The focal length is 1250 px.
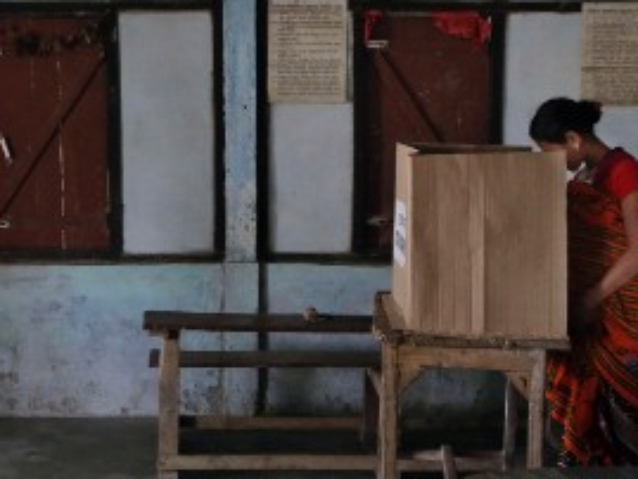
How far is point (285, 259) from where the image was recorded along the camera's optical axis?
20.4 ft

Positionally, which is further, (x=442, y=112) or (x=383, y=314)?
(x=442, y=112)

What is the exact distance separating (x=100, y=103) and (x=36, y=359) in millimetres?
1324

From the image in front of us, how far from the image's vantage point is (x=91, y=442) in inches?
228

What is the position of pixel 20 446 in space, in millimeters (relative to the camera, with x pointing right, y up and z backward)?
(-1386, -967, -5689)

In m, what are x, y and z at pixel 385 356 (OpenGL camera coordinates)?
(0.22, -0.39, -4.20)

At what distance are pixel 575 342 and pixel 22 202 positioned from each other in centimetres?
284

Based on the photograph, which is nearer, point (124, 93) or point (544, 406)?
point (544, 406)

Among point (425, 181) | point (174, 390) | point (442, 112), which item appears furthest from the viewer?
point (442, 112)

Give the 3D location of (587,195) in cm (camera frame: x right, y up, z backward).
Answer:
(93, 15, -455)

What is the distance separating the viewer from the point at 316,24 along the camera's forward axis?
6.06 meters

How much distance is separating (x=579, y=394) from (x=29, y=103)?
3.00 meters

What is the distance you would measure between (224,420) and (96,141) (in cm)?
151

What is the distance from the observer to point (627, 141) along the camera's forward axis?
6.31 metres

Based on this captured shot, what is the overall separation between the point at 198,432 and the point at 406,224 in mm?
2222

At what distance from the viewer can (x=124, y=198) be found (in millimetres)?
6124

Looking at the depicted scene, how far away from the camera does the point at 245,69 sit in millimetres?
6025

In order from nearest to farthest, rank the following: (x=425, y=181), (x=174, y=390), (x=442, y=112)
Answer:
(x=425, y=181), (x=174, y=390), (x=442, y=112)

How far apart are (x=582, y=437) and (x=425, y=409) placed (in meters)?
1.76

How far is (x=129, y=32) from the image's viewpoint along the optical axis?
604cm

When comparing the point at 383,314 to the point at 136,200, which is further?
the point at 136,200

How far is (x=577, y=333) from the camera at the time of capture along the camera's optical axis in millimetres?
4596

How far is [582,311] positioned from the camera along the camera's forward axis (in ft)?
14.9
